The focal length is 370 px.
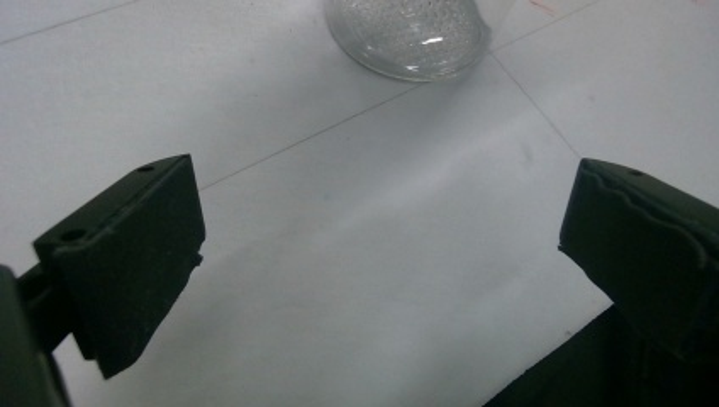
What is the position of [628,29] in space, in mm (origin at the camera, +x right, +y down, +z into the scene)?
(129, -84, 175)

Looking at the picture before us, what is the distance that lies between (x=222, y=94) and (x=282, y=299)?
8.1 centimetres

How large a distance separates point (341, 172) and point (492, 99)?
0.236 ft

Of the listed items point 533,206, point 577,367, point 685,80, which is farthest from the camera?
point 685,80

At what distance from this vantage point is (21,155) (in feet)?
0.404

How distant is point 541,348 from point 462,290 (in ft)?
0.102

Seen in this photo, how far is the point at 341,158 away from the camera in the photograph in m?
0.135

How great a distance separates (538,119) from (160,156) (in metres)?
0.146

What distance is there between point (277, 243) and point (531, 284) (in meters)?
0.088

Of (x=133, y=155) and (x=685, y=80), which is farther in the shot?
(x=685, y=80)

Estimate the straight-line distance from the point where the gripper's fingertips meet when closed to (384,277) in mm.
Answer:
32

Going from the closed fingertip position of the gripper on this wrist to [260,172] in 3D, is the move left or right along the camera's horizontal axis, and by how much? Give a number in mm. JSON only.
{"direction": "left", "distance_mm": 40}

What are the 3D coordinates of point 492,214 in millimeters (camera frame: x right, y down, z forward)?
(48, 4, 134)

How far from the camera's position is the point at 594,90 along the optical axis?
16.0cm

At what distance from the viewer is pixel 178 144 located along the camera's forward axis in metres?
0.130

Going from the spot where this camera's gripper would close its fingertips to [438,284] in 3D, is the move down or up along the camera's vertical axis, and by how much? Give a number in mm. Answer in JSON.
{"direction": "down", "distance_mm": 31}

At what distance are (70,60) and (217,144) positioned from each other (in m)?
0.068

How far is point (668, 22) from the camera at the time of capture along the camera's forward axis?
0.589 feet

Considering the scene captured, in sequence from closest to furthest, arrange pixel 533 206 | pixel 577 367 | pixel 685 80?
1. pixel 577 367
2. pixel 533 206
3. pixel 685 80

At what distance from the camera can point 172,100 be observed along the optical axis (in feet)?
0.447

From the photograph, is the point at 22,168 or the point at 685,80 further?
the point at 685,80

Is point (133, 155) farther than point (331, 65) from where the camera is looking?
No

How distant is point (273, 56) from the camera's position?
0.486 ft

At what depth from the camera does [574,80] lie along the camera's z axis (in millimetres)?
160

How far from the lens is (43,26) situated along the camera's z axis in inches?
5.62

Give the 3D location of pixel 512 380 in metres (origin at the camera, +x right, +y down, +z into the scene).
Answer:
(0.048, 0.055, 0.114)

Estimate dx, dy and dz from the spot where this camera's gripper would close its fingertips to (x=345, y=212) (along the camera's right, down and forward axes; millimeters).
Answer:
(-10, 8, 20)
